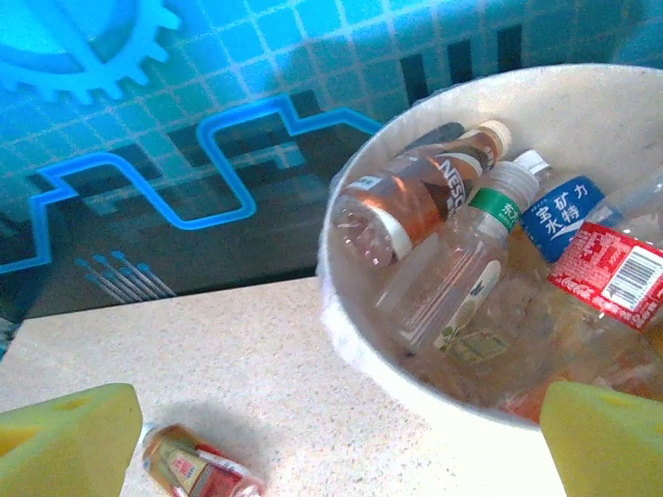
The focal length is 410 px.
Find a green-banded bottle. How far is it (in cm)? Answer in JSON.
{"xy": [456, 269], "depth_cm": 28.8}
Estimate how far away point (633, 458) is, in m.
0.066
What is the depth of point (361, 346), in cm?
21.5
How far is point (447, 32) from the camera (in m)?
0.353
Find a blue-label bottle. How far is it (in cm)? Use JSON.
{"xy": [565, 212], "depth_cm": 30.4}
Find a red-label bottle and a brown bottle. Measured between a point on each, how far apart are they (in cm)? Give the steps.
Red-label bottle: pixel (611, 271), depth ≈ 23.5 cm
Brown bottle: pixel (414, 192), depth ≈ 25.2 cm
Gap across the image ≈ 12.3 cm
Depth gap = 25.2 - 23.5 = 1.7 cm
Total distance = sqrt(gap across the image^2 + depth gap^2) = sqrt(12.3^2 + 1.7^2) = 12.4 cm
